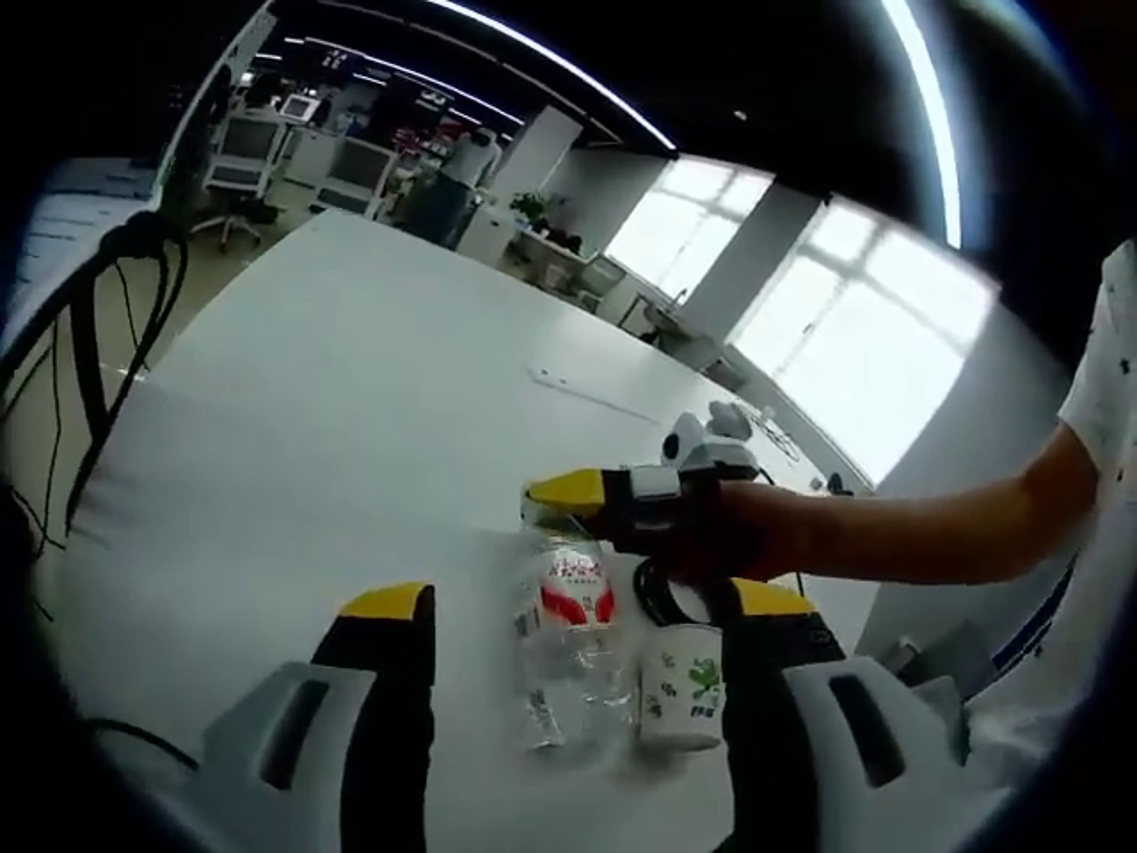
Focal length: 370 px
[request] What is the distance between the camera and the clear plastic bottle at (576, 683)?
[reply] 16.7 cm
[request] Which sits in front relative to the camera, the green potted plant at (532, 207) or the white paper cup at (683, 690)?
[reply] The white paper cup
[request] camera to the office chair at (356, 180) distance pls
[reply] 174.8 cm
